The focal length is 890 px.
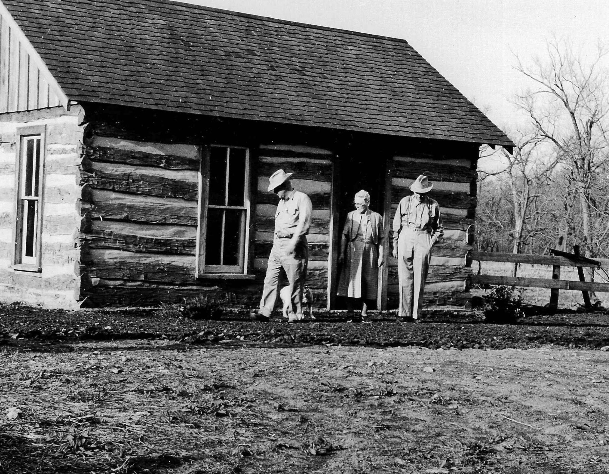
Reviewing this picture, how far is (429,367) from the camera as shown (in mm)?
8612

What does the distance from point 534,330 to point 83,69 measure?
25.0 feet

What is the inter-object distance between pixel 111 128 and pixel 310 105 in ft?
11.7

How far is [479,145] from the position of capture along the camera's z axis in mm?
15966

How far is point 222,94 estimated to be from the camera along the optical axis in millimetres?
14133

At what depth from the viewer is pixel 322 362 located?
863 centimetres

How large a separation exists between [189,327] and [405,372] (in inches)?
140

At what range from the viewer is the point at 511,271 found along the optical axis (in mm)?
39524

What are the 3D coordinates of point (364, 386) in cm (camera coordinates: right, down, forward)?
(50, 125, 741)

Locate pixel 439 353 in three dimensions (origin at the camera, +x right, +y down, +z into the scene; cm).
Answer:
(150, 130, 987)

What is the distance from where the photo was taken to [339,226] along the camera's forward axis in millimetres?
15049

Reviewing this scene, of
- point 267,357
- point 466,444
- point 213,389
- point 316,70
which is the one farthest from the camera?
point 316,70

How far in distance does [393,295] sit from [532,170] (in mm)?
35537

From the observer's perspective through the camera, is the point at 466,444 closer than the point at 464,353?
Yes

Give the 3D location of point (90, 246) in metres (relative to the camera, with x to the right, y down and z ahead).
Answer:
(-3.08, 0.14, 12.79)

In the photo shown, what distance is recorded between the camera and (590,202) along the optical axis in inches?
1205

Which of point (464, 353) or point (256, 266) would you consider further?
point (256, 266)

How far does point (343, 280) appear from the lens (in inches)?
521

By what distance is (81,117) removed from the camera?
503 inches

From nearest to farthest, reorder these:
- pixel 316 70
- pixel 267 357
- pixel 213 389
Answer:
pixel 213 389 → pixel 267 357 → pixel 316 70

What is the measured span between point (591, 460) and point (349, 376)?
8.51 feet

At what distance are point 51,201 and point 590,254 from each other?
21163 millimetres

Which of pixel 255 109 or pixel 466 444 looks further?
pixel 255 109
